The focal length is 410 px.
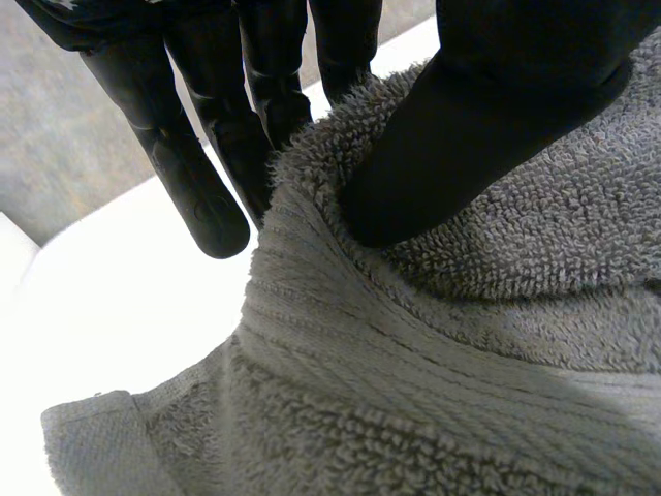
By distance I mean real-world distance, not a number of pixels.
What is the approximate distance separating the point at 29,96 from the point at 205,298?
48.2 centimetres

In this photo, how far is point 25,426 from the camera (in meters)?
0.27

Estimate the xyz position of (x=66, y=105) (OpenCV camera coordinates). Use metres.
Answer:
(-0.376, -0.207, 0.571)

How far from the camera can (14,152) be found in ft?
1.88

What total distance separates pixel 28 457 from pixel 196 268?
16.0cm

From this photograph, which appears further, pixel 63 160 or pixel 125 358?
pixel 63 160

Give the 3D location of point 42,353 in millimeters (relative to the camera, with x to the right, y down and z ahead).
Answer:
(-245, 87, 341)

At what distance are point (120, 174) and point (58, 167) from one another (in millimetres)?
83

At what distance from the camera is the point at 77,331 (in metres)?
0.34

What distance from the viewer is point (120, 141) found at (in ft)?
2.02

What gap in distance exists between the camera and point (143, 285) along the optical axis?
0.36 metres

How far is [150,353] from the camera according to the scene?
0.27 meters

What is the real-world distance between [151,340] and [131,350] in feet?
0.06

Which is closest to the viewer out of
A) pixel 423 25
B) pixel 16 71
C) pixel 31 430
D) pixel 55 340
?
pixel 31 430

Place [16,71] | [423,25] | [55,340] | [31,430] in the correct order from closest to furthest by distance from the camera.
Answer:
[31,430]
[55,340]
[16,71]
[423,25]

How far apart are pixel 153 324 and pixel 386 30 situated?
62.3cm

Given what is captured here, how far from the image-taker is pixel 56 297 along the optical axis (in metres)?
0.43

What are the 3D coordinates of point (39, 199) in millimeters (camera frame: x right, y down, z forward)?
(-443, -78, 610)

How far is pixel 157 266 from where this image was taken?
37.4 centimetres

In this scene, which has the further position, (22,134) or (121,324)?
(22,134)

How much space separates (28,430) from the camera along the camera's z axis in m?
0.26

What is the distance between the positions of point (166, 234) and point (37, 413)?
20.1cm
